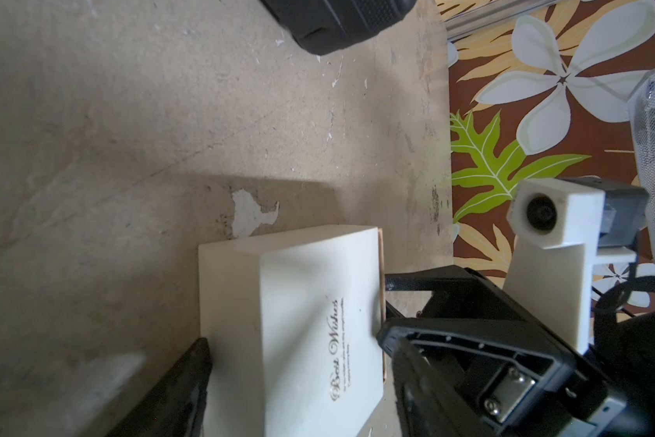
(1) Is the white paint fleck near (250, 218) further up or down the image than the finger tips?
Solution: up
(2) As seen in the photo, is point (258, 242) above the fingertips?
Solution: yes
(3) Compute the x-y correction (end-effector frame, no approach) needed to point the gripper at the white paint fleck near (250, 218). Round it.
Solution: left by 3 cm / up by 3 cm
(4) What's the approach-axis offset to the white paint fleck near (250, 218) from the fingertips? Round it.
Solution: 5 cm
